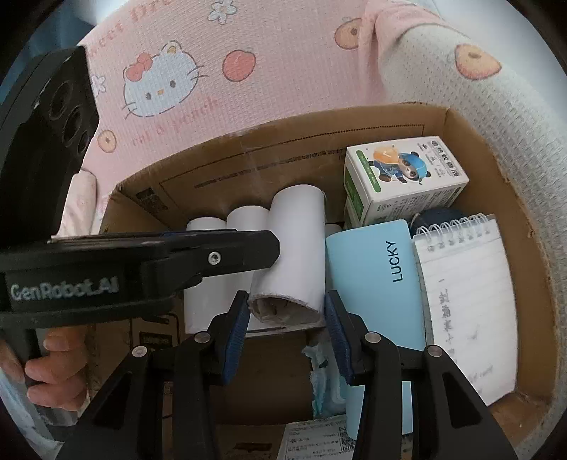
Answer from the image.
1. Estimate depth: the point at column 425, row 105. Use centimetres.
11.6 centimetres
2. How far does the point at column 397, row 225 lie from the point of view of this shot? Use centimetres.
12.5 centimetres
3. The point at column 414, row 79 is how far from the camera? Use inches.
6.8 inches
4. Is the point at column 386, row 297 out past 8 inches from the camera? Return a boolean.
False
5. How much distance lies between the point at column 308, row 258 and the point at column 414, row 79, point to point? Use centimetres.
25.4 centimetres
